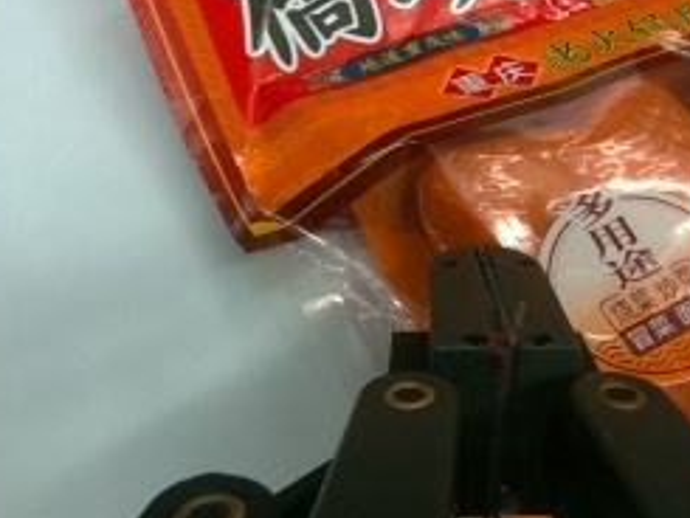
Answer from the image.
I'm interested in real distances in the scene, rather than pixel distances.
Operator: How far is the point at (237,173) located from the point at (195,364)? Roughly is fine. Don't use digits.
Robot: Four centimetres.
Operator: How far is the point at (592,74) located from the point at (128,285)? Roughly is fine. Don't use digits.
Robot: Ten centimetres.
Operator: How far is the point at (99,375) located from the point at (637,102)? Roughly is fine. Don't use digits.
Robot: Eleven centimetres.
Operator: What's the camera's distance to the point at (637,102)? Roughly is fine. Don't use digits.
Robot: Eleven centimetres.
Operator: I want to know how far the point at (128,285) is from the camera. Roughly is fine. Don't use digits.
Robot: Twelve centimetres.
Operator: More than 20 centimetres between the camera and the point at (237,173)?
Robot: No.
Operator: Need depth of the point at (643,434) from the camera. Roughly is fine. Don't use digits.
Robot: Six centimetres.
